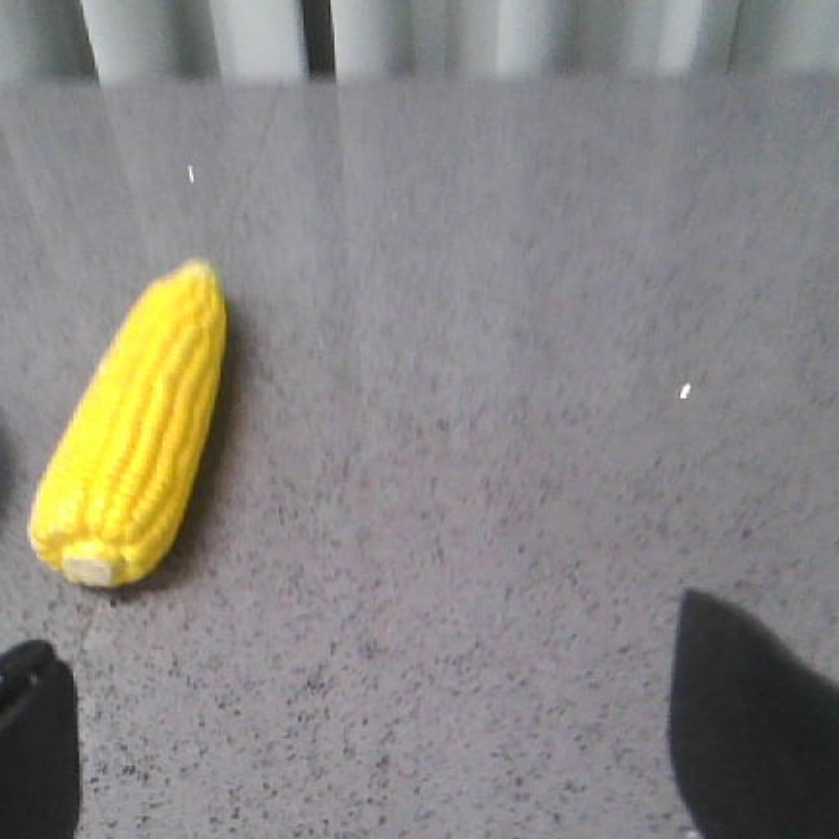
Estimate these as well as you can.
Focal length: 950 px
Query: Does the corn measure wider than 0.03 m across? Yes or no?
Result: yes
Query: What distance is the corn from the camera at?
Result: 0.336 m
